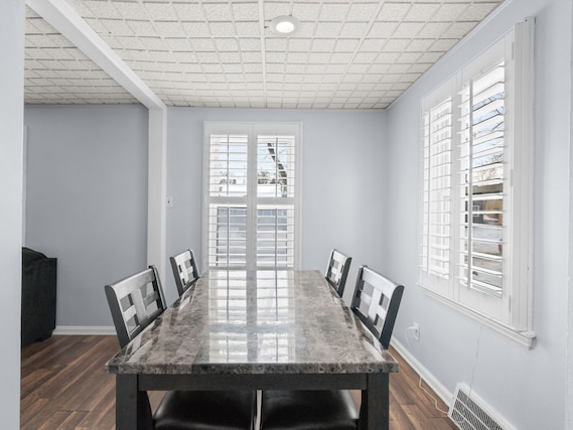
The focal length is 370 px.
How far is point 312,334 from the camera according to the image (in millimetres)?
1221

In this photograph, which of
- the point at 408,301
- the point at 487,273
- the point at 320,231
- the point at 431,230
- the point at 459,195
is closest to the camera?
the point at 487,273

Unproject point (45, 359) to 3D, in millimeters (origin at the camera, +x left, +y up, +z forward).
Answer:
(1982, -1186, 3011)

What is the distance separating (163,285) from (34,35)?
2.28 meters

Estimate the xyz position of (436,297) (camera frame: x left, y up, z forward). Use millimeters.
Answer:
(-1028, -566, 2507)

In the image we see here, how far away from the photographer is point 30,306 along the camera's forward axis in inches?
128

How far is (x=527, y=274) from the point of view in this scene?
5.40ft

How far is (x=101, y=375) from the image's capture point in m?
2.71

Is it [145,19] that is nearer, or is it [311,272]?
[145,19]

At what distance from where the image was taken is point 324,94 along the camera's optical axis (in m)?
3.25

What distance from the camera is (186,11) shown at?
1916mm

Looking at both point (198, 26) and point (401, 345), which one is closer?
point (198, 26)

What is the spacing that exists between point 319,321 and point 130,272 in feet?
9.30

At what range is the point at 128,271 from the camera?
3.64m

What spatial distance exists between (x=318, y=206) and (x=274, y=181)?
516 mm

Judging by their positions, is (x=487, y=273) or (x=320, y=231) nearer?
(x=487, y=273)

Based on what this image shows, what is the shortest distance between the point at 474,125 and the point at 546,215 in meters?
0.67

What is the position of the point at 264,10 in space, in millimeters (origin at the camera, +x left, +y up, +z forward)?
(115, 1064, 1905)

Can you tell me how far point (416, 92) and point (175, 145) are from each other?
2.30m

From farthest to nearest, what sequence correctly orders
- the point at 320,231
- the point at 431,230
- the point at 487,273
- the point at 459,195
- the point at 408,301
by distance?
the point at 320,231 → the point at 408,301 → the point at 431,230 → the point at 459,195 → the point at 487,273

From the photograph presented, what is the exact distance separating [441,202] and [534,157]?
0.92m

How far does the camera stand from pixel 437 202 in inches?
102

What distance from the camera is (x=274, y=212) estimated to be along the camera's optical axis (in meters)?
3.70
